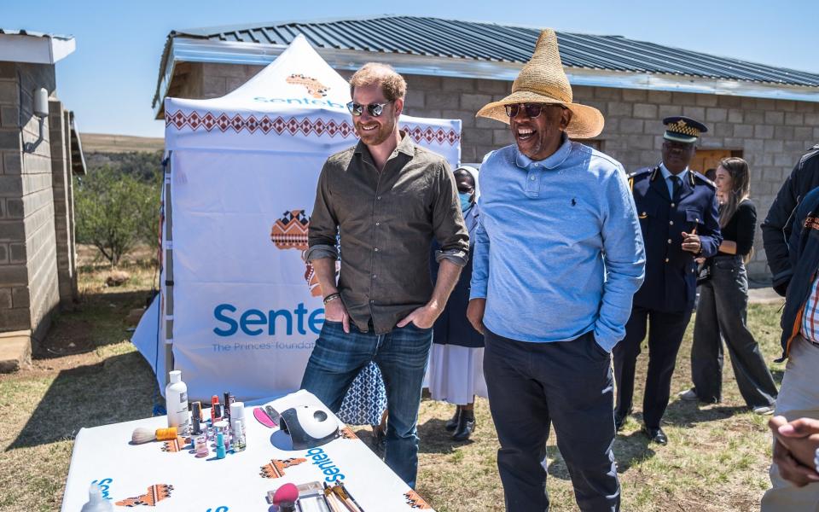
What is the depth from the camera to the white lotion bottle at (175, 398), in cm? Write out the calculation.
Edge pixels: (175, 370), (179, 434)
Real span parallel to the image plane ≈ 23.6 cm
Apparent span = sqrt((179 - 175)^2 + (434 - 370)^2) = 64 px
Focal length ≈ 620 px
Depth = focal length * real span / apparent span = 620 * 23.6 / 64 = 228.6 cm
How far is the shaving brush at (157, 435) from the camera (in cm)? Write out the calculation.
Edge pixels: (131, 437), (177, 431)
Real span parallel to the image plane ≈ 16.5 cm
Apparent span = sqrt((177 - 131)^2 + (437 - 431)^2) = 46 px
Depth = focal length * real span / apparent span = 620 * 16.5 / 46 = 222.4 cm
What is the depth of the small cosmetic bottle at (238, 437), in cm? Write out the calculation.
Edge pixels: (237, 419), (239, 451)
Real span parallel to the image plane ≈ 11.3 cm
Apparent span = sqrt((239 - 237)^2 + (451 - 419)^2) = 32 px
Depth = focal length * real span / apparent span = 620 * 11.3 / 32 = 218.9 cm
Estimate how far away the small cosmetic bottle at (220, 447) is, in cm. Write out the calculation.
Edge pixels: (220, 432), (221, 459)
Real span parallel to the image plane ≈ 8.8 cm
Apparent span = sqrt((221 - 220)^2 + (459 - 432)^2) = 27 px
Depth = focal length * real span / apparent span = 620 * 8.8 / 27 = 202.1 cm
